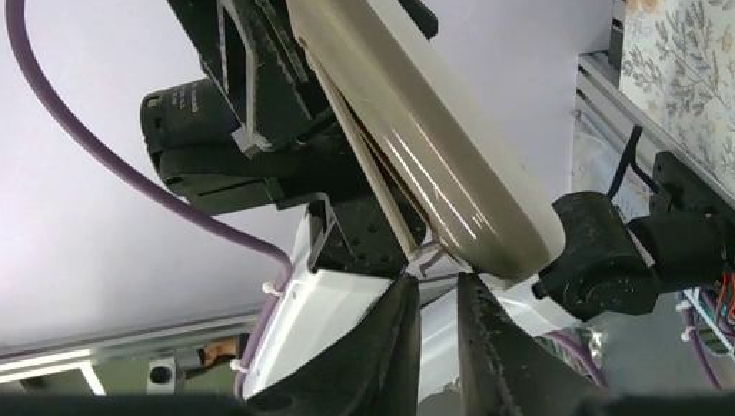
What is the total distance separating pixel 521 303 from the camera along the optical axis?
1.449ft

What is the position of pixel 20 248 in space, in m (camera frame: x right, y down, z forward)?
(-0.404, 0.047, 0.777)

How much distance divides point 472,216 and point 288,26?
7.2 centimetres

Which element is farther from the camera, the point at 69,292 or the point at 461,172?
the point at 69,292

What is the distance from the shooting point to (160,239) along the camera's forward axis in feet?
2.577

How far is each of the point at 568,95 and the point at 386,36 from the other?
642 millimetres

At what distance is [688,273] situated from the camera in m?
0.431

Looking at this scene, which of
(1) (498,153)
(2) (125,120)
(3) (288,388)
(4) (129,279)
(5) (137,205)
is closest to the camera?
(3) (288,388)

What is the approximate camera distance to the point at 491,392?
7.7cm

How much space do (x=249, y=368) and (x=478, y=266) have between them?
0.383 m

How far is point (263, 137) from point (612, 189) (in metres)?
0.523

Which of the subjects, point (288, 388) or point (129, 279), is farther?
point (129, 279)

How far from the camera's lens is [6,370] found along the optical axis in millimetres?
846

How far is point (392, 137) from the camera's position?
0.461ft

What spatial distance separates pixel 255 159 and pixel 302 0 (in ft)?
0.592

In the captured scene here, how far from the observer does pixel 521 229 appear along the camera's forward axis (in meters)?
0.123

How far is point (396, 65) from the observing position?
0.428ft

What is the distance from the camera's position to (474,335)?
10.0cm

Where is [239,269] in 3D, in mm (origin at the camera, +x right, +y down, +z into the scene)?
(-161, 79, 821)

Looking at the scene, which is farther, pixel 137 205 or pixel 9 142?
pixel 137 205

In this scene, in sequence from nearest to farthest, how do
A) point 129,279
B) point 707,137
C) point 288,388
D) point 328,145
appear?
1. point 288,388
2. point 328,145
3. point 707,137
4. point 129,279

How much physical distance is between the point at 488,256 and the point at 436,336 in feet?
1.169

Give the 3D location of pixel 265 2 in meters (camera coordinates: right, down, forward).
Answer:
(-0.025, -0.051, 0.156)
